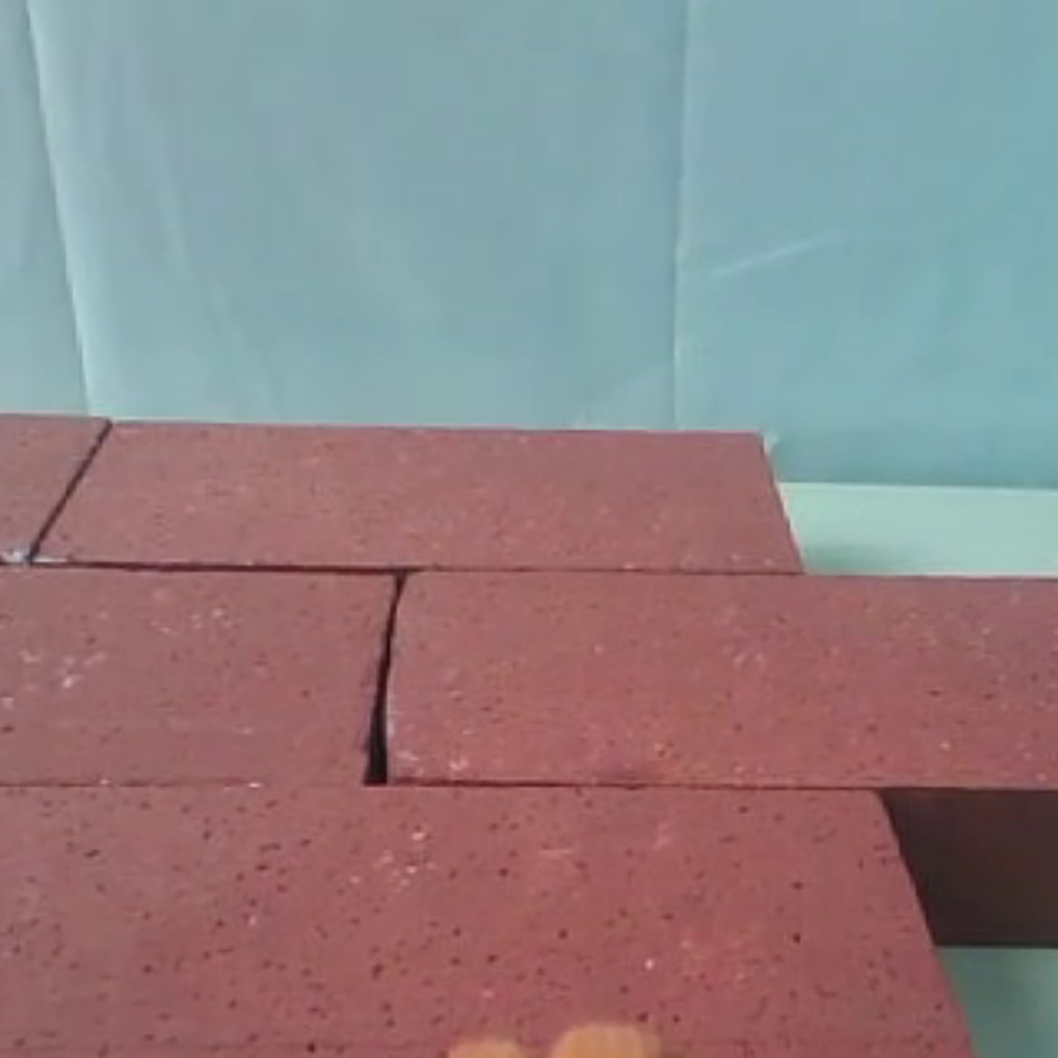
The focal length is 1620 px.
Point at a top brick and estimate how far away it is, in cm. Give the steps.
Pixel: (176, 494)
Edges: (78, 494), (779, 500)
Size in the image = √((779 − 78)² + (500 − 494)²) = 701 px
Actual size ≈ 23.3 cm
Depth = focal length × actual size ÷ size in the image = 1620 × 23.3 ÷ 701 = 53.8 cm
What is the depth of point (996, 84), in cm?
60.1
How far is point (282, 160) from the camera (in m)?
0.629
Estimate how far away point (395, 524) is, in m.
0.525
